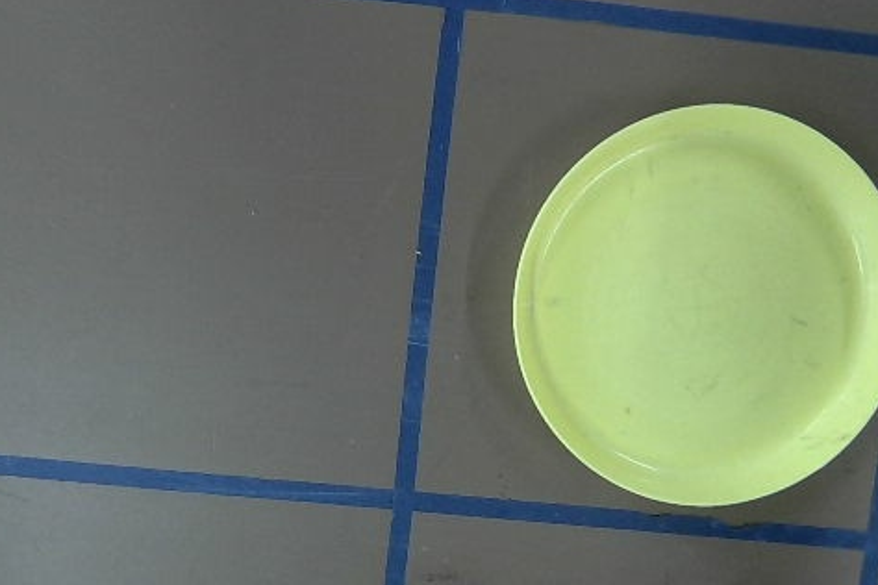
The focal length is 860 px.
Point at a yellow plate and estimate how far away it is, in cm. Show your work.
Location: (712, 302)
Edge pixels: (710, 106), (710, 504)
Size in pixels = 504 - 106 = 398 px
Physical size ≈ 18.4 cm
Depth = focal length · physical size / size in pixels = 860 · 18.4 / 398 = 39.8 cm
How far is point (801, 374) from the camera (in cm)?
40.8
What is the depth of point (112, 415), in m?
0.405
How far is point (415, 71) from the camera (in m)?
0.393
